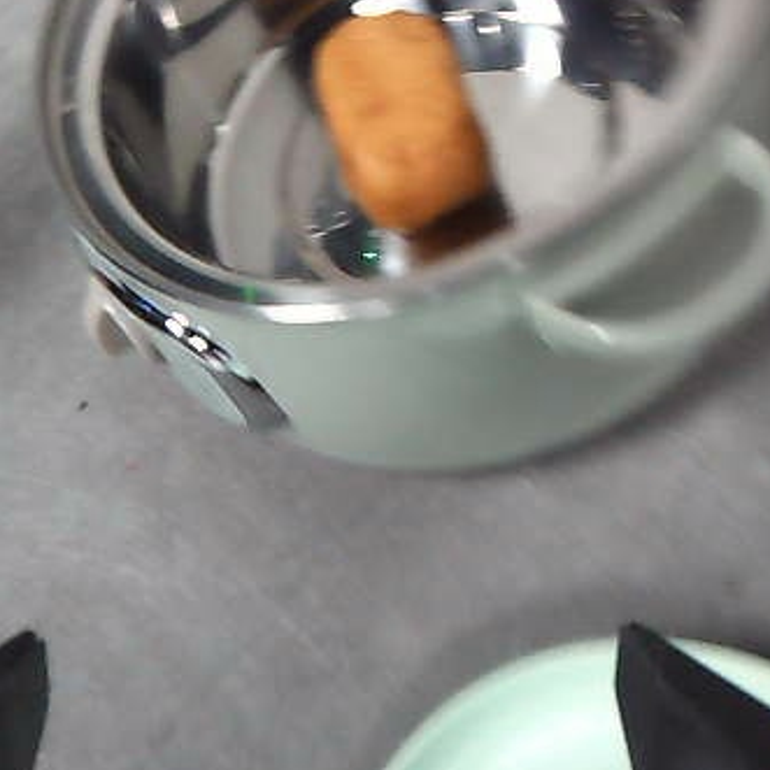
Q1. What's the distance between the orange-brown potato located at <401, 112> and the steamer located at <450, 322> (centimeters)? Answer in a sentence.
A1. The estimated distance from the steamer located at <450, 322> to the orange-brown potato located at <401, 112> is 10.1 cm.

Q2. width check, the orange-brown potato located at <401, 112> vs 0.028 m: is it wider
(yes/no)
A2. yes

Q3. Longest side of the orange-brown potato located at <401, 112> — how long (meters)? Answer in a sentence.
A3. Measured along its longest side, the orange-brown potato located at <401, 112> is about 0.079 m.

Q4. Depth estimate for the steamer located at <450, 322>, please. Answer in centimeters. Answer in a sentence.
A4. The estimated depth of the steamer located at <450, 322> from the camera is 27.6 cm.

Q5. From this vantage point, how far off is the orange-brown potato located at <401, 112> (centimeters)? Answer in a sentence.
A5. Seen from the camera, the orange-brown potato located at <401, 112> lies at a depth of 34.5 cm.

